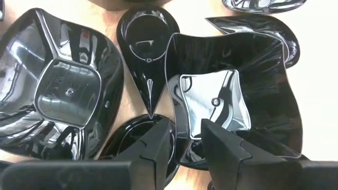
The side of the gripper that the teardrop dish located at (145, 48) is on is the left.
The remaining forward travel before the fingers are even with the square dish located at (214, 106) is 3.4 cm.
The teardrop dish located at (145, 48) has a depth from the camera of 14.1 cm.
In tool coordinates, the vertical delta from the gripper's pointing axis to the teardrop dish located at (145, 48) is 4.3 cm up.
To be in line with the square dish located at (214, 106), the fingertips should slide 2.7 cm to the right.
